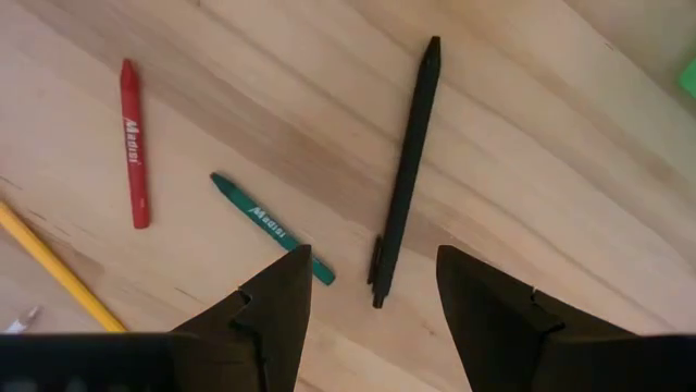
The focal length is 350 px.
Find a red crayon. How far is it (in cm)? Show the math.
Location: (134, 143)
Edges: (127, 59), (142, 229)
Apparent size = sqrt((142 - 127)**2 + (229 - 59)**2) = 171 px
Physical size ~ 9.0 cm
Depth = focal length * physical size / apparent size = 350 * 9.0 / 171 = 18.4 cm
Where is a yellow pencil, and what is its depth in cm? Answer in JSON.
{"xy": [54, 267], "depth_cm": 21.0}
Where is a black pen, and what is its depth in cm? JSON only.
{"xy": [408, 163], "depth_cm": 17.9}
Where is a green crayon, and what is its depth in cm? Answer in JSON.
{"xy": [273, 228], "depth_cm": 19.5}
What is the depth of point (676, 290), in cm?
19.7
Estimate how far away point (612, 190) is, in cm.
18.1
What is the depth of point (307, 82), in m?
0.17
